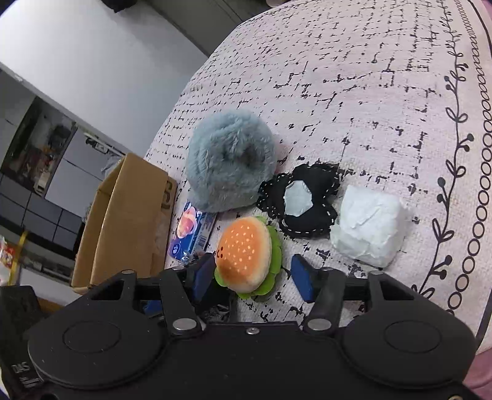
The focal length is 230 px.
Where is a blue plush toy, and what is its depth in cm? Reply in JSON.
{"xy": [231, 152], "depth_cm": 17.7}
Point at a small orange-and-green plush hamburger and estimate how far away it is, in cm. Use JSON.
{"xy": [248, 256], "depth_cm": 14.0}
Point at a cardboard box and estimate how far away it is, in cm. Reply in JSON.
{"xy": [127, 227], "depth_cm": 25.4}
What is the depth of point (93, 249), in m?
0.327
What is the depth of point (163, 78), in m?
1.313
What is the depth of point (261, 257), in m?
0.137
